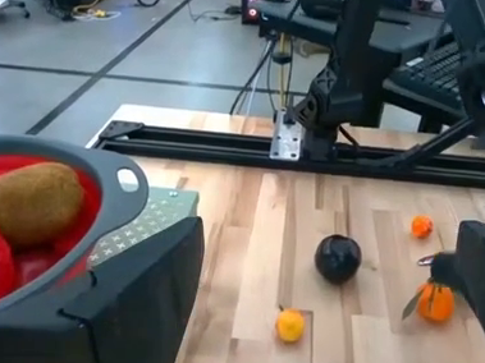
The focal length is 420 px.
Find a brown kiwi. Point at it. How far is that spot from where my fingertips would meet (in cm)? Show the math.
Where the fingertips would meet: pixel (332, 236), depth: about 11.0 cm
Brown kiwi: pixel (30, 200), depth: about 27.6 cm
Ahead = object depth - fingertip depth = 27.6 - 11.0 = 16.6 cm
Right of the fingertips: about -18.7 cm
Down from the fingertips: about 0.5 cm
Distance = sqrt(ahead^2 + right^2 + down^2) = sqrt(16.6^2 + (-18.7)^2 + 0.5^2) = 25.0 cm
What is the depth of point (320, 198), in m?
0.653
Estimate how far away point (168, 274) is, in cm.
8.3
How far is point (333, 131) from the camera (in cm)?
68.4
